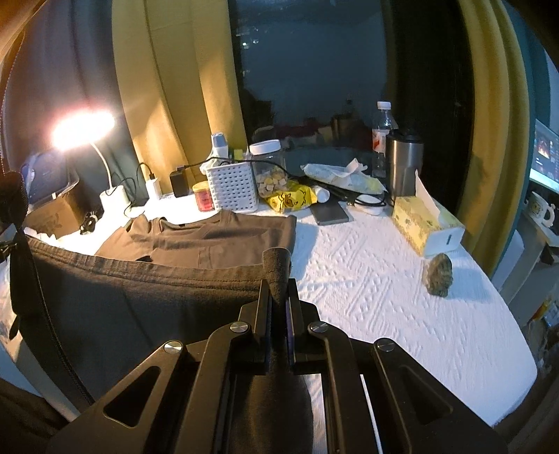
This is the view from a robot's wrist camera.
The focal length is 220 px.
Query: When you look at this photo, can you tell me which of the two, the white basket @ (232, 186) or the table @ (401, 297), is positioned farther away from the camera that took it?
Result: The white basket, by depth.
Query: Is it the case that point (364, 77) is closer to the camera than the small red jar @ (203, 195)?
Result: no
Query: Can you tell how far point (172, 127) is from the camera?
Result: 44.4 centimetres, roughly.
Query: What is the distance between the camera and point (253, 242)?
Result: About 36.8 centimetres.
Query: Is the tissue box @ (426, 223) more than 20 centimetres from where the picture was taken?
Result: yes
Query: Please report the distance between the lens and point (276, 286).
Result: About 11.3 centimetres from the camera.
